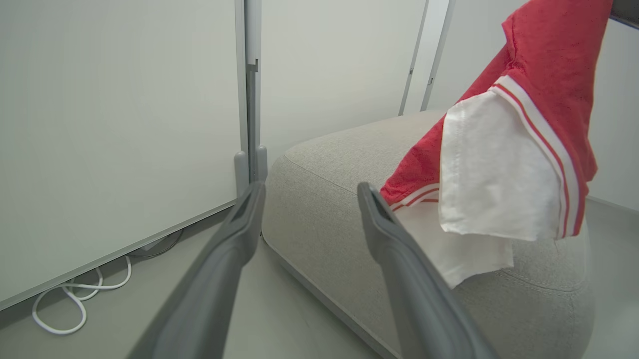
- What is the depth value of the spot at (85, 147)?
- Approximately 18 in.
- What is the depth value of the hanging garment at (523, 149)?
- Approximately 8 in.
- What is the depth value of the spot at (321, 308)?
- Approximately 22 in.
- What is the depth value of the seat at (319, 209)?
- Approximately 17 in.
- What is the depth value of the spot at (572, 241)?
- Approximately 12 in.
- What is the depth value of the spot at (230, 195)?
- Approximately 30 in.
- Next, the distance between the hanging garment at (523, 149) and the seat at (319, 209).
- Approximately 11 in.
